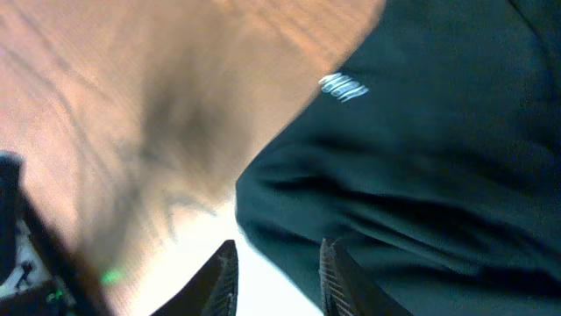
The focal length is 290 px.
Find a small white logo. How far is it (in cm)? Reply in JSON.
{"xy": [345, 89], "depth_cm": 25.2}
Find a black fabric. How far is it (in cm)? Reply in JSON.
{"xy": [408, 171], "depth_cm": 21.7}
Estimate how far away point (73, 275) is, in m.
0.370
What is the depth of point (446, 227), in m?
0.200
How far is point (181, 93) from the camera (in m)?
0.335
